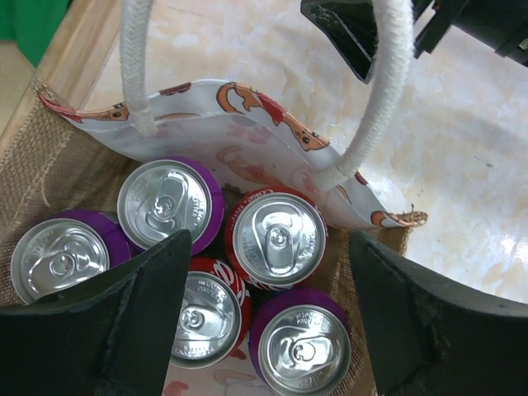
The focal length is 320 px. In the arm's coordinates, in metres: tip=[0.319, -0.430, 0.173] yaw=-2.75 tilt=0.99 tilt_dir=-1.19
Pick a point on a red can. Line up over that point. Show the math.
Red can: pixel (275, 231)
Going straight down, the gripper lands at: (270, 239)
Offset right in the picture ≈ 0.003 m
Offset up in the picture ≈ 0.004 m
Picture right, in the arm's axes = (cos(yaw), sin(yaw)) = (cos(-2.75), sin(-2.75)) = (-0.924, -0.382)
Picture up, in the arm's axes = (-sin(yaw), cos(yaw)) = (0.382, -0.924)
Move = offset right * picture right + offset up * picture up = 0.003 * (-0.924, -0.382) + 0.004 * (0.382, -0.924) = (-0.001, -0.005) m
New position = tip + move = (0.319, -0.430) + (-0.001, -0.005) = (0.318, -0.435) m
Distance to move = sqrt((-0.001)^2 + (-0.005)^2) = 0.005 m
Lined up before the move (within 0.02 m)? 0.005 < 0.02, so yes
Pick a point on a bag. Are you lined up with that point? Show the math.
Bag: pixel (223, 124)
Going straight down, the gripper lands at: (270, 239)
Offset right in the picture ≈ -0.028 m
Offset up in the picture ≈ 0.070 m
Picture right, in the arm's axes = (cos(yaw), sin(yaw)) = (cos(-2.75), sin(-2.75)) = (-0.924, -0.382)
Picture up, in the arm's axes = (-sin(yaw), cos(yaw)) = (0.382, -0.924)
Move = offset right * picture right + offset up * picture up = -0.028 * (-0.924, -0.382) + 0.070 * (0.382, -0.924) = (0.053, -0.054) m
New position = tip + move = (0.319, -0.430) + (0.053, -0.054) = (0.372, -0.484) m
Distance to move = sqrt(0.053^2 + (-0.054)^2) = 0.076 m
Lined up (within 0.02 m)? 0.076 >= 0.02, so no
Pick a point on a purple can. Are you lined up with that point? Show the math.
Purple can: pixel (171, 194)
Going straight down, the gripper lands at: (270, 239)
Offset right in the picture ≈ -0.057 m
Offset up in the picture ≈ 0.026 m
Picture right, in the arm's axes = (cos(yaw), sin(yaw)) = (cos(-2.75), sin(-2.75)) = (-0.924, -0.382)
Picture up, in the arm's axes = (-sin(yaw), cos(yaw)) = (0.382, -0.924)
Move = offset right * picture right + offset up * picture up = -0.057 * (-0.924, -0.382) + 0.026 * (0.382, -0.924) = (0.063, -0.002) m
New position = tip + move = (0.319, -0.430) + (0.063, -0.002) = (0.382, -0.432) m
Distance to move = sqrt(0.063^2 + (-0.002)^2) = 0.063 m
Lined up (within 0.02 m)? 0.063 >= 0.02, so no
